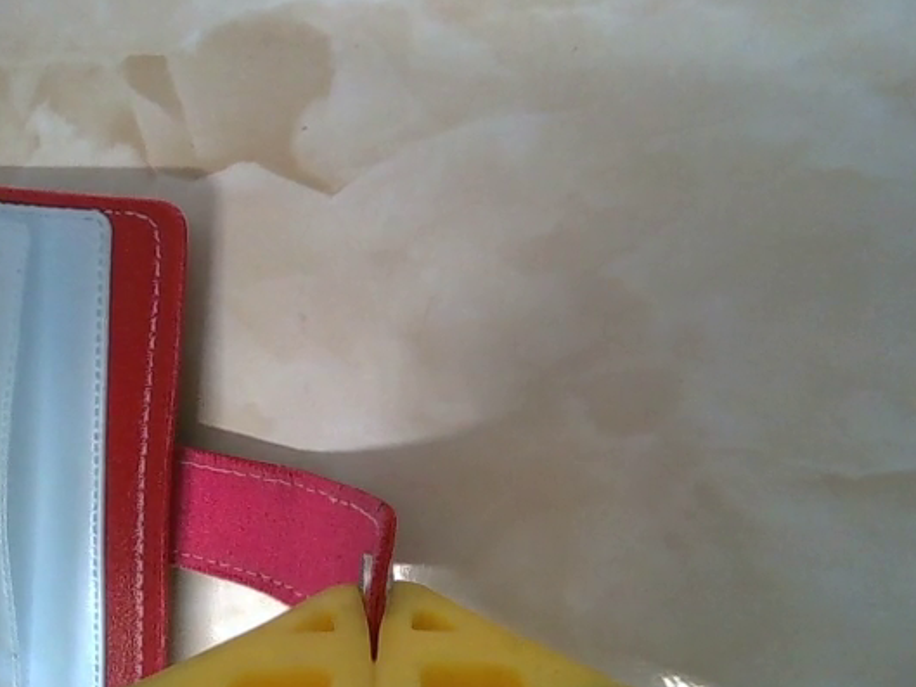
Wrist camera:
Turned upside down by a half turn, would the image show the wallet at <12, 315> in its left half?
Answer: No.
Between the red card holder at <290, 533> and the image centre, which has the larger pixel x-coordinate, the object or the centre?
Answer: The centre.
